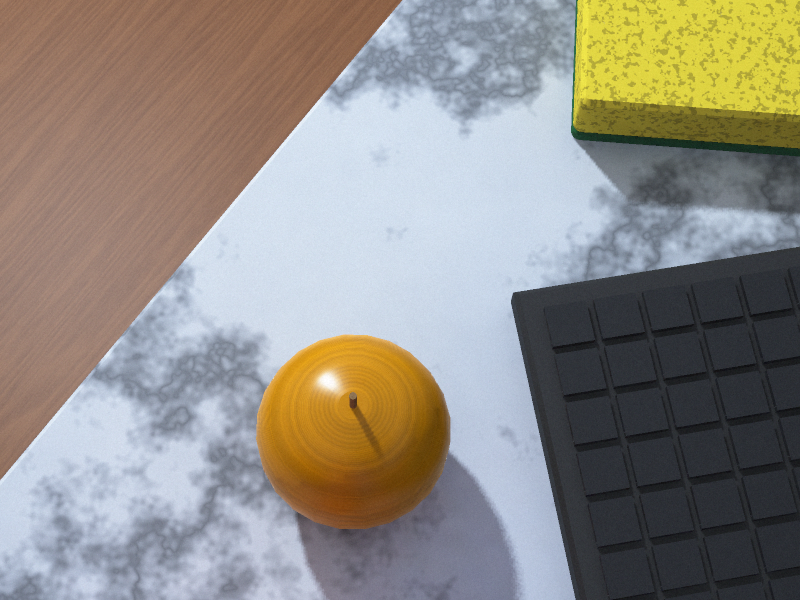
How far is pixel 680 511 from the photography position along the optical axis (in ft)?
1.87

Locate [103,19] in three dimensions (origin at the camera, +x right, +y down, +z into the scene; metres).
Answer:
(-0.283, -0.268, 1.522)

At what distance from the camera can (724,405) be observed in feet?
1.92

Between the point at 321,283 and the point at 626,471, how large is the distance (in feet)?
0.45

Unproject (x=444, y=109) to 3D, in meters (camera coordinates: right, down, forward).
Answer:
(0.018, -0.077, 0.644)

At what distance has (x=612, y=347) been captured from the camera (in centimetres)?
59.1

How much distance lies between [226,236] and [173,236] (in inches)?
32.78

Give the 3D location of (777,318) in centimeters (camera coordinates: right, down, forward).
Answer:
(14.1, 0.7, 59.6)

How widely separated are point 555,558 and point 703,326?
0.10m

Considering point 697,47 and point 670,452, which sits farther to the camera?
point 697,47

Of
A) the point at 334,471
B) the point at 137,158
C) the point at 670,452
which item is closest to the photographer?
the point at 334,471

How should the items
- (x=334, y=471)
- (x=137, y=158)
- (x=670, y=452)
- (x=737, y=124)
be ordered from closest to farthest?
(x=334, y=471) → (x=670, y=452) → (x=737, y=124) → (x=137, y=158)

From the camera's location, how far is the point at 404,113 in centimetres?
64.3

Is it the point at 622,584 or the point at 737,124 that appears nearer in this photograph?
the point at 622,584

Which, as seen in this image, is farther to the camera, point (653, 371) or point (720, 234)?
point (720, 234)

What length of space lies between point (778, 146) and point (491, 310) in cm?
13.3

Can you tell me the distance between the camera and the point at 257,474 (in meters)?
0.59

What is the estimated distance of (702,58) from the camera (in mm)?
619

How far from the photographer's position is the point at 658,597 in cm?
56.1

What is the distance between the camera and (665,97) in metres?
0.61

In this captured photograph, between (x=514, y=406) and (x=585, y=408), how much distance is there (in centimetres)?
3.0

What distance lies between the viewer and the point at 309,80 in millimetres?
1503

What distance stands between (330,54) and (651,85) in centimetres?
92.6
